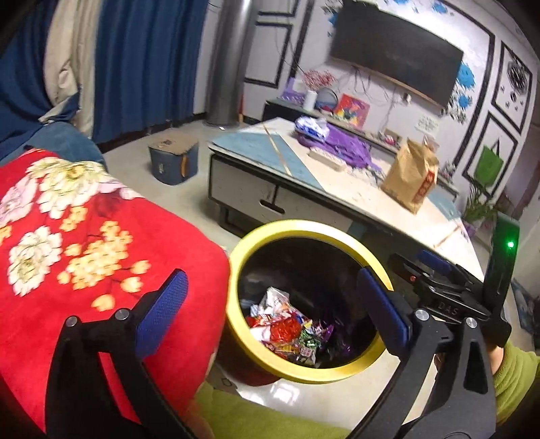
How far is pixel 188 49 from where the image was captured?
54.17 inches

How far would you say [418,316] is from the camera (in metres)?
0.06

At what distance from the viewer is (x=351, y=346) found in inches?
11.05

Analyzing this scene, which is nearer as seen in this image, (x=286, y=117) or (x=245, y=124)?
(x=286, y=117)

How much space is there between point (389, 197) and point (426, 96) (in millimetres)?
1451

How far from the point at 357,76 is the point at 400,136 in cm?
71.1

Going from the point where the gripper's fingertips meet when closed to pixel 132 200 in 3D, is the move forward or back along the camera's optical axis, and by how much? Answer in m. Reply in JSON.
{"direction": "forward", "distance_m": 0.086}

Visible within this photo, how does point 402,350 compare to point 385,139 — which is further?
point 385,139

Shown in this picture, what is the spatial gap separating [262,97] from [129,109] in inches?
56.12

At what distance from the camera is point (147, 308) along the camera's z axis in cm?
7.1

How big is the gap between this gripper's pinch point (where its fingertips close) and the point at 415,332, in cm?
9.4

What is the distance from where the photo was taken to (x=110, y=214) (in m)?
0.19

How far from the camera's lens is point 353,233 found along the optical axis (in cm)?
67.5

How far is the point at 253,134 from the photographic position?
0.91 metres

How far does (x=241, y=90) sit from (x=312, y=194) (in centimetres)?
191.3

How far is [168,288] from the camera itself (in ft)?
0.29

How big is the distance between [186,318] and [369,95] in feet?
7.00

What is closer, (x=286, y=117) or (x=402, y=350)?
(x=402, y=350)

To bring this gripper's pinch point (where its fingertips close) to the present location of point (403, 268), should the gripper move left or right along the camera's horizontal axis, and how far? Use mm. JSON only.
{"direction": "right", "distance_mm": 127}

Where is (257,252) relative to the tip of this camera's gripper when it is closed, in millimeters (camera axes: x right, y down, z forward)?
(-21, 26, 207)

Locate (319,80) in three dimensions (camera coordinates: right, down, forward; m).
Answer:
(0.464, -1.266, 1.623)

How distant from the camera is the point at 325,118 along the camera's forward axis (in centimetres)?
164.7

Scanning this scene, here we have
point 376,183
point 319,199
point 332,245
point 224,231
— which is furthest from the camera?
point 224,231

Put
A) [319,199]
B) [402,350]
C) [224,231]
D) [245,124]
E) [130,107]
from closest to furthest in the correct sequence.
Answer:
1. [402,350]
2. [319,199]
3. [224,231]
4. [130,107]
5. [245,124]

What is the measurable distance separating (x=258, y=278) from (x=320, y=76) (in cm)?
193.1

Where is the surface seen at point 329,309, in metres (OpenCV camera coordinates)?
(0.132, 0.210, 0.419)

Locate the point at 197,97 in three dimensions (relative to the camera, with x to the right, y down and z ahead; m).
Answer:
(-0.806, -1.309, 1.948)
